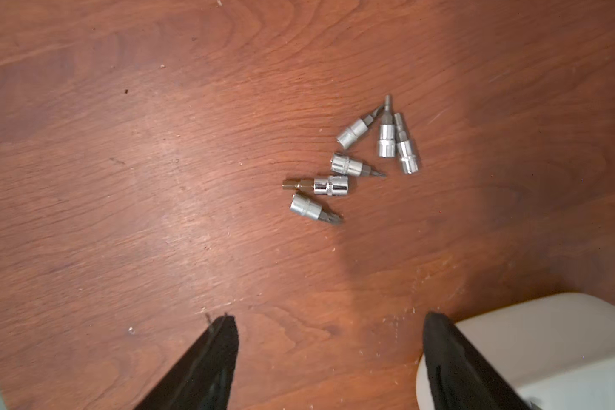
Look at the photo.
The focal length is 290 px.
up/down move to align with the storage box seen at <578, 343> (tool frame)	down by 45 mm
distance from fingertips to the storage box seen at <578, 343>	131 mm
